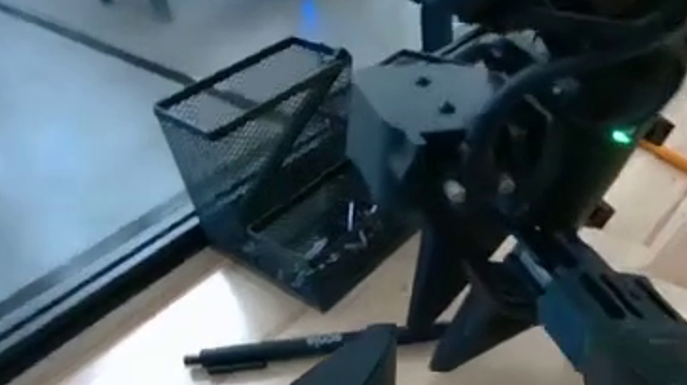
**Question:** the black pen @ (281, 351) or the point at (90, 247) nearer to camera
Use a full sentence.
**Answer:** The black pen @ (281, 351) and the point at (90, 247) differ in depth, and the closer of them is the black pen @ (281, 351).

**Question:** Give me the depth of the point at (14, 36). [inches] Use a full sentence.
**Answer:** The depth of the point at (14, 36) is 134.1 inches.

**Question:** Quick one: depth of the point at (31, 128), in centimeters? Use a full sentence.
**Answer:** The point at (31, 128) sits 255.7 centimeters from the camera.

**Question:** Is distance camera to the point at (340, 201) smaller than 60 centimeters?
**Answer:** yes

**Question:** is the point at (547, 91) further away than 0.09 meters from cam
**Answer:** yes

